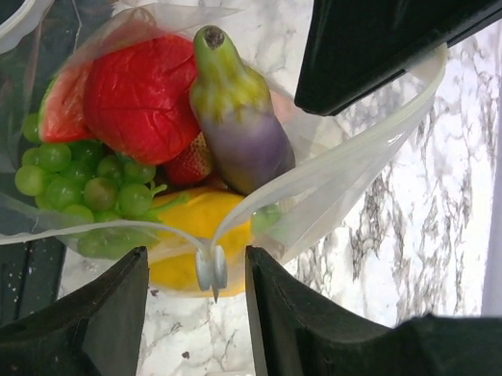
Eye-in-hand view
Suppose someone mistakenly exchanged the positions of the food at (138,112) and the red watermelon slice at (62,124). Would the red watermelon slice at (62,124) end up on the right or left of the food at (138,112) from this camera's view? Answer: Right.
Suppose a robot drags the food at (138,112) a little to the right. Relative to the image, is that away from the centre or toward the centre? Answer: Toward the centre.
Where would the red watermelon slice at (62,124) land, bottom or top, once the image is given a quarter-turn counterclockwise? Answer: Bottom.
